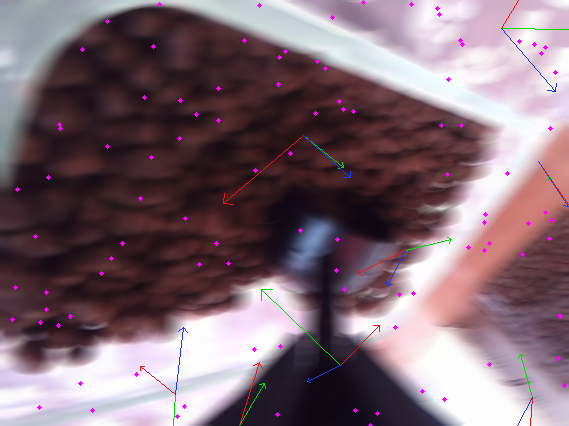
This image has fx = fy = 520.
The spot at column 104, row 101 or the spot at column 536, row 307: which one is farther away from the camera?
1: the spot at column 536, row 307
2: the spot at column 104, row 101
1
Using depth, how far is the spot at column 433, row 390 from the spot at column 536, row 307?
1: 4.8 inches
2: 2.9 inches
1
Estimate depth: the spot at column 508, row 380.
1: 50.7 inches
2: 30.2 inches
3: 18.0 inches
3
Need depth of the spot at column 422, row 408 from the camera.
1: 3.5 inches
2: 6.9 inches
1
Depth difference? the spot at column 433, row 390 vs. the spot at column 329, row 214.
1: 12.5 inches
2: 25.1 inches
1
